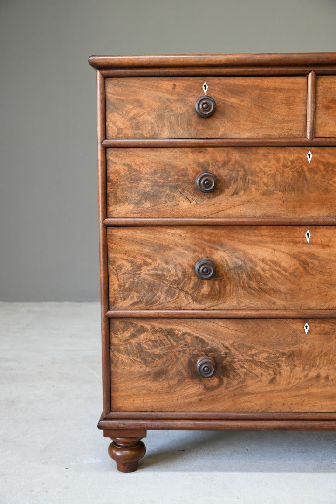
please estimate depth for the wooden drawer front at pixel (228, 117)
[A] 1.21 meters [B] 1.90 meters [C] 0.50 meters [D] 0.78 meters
[B] 1.90 meters

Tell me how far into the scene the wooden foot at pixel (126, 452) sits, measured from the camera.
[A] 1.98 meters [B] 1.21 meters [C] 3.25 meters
[A] 1.98 meters

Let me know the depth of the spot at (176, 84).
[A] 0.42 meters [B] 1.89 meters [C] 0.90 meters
[B] 1.89 meters

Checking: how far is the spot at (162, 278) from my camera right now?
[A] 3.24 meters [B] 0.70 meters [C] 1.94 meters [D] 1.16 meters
[C] 1.94 meters

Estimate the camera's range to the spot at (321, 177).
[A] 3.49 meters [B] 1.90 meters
[B] 1.90 meters

